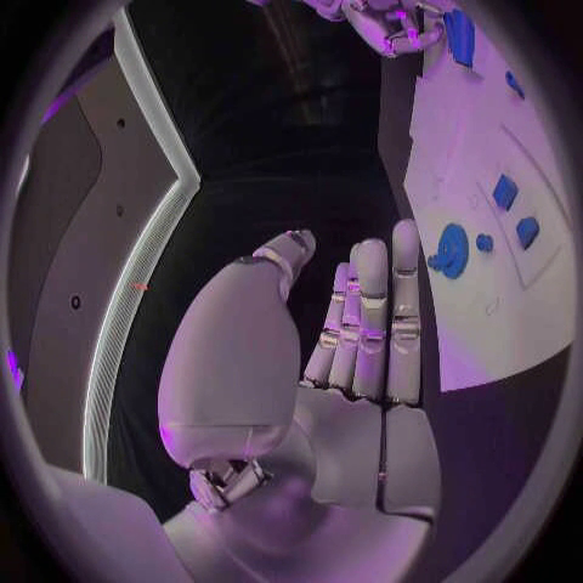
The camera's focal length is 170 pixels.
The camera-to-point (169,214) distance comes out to 47.4 inches.
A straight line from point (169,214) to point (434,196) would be 69.5 inches long.
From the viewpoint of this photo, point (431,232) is 8.8 inches away.
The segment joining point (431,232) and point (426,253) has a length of 1.4 inches.
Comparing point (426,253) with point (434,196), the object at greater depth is point (426,253).
